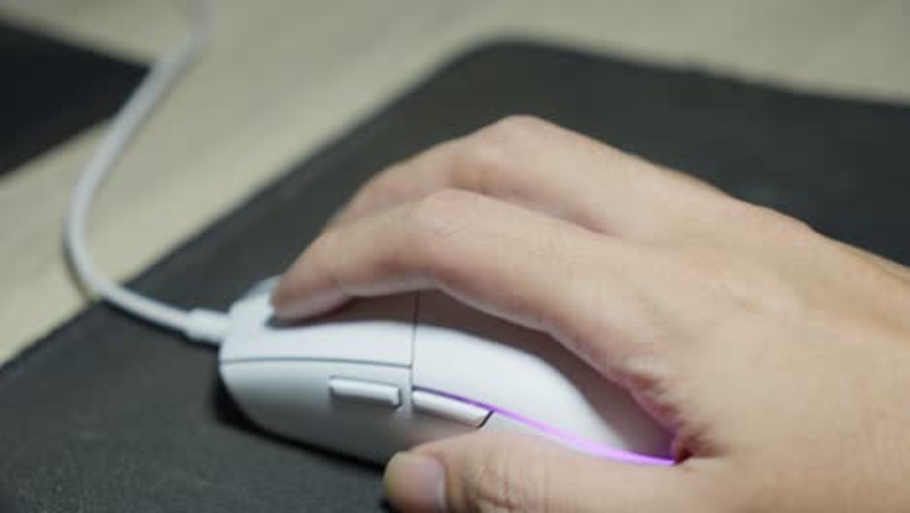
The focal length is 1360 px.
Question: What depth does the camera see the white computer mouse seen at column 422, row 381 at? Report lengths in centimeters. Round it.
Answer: Approximately 32 centimeters.

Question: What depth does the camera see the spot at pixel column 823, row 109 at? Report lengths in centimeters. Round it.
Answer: Approximately 47 centimeters.

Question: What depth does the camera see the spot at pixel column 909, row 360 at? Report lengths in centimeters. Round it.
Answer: Approximately 31 centimeters.

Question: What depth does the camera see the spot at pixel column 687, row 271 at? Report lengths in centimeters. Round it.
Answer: Approximately 32 centimeters.

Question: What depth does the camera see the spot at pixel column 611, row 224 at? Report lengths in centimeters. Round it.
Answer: Approximately 34 centimeters.

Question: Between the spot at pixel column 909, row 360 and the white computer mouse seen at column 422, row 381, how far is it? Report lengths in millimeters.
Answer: Approximately 112 millimeters.

